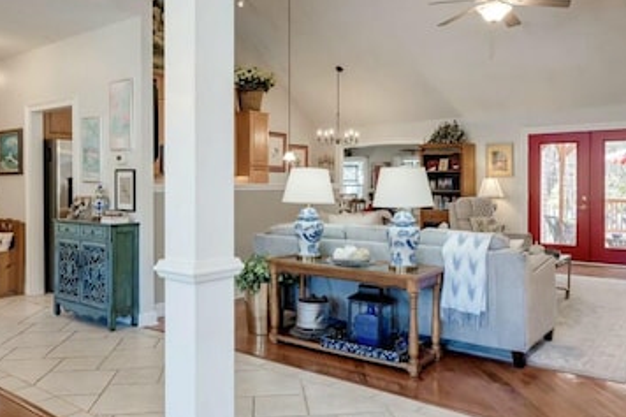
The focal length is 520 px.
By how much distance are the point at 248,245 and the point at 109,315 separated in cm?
237

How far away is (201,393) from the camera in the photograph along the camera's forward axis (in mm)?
1827

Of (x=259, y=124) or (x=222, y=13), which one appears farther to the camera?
(x=259, y=124)

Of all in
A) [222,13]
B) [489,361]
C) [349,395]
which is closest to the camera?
[222,13]

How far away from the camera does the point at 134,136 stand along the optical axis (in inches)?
183

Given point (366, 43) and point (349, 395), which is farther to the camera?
point (366, 43)

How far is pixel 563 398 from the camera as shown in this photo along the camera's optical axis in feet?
9.92

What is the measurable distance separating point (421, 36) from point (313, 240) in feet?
14.9

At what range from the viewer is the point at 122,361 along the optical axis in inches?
147

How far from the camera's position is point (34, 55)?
221 inches

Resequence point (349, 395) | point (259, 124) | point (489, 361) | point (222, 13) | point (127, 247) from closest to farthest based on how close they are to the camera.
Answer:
point (222, 13)
point (349, 395)
point (489, 361)
point (127, 247)
point (259, 124)

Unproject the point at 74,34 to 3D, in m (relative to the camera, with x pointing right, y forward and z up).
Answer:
(-2.32, 5.05, 1.71)

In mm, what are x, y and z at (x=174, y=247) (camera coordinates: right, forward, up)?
(-484, 1848, -133)

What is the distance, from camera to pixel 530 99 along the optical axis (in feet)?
26.3

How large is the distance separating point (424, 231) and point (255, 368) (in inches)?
61.5

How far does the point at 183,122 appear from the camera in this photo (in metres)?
1.80

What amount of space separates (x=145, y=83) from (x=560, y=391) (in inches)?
158

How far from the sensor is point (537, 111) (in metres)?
8.20

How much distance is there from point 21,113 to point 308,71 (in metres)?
4.61

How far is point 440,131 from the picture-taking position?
8973mm

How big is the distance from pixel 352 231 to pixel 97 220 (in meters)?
2.39

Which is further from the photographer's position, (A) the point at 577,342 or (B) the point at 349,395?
(A) the point at 577,342

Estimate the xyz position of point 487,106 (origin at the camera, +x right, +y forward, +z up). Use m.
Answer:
(2.91, 8.47, 1.71)
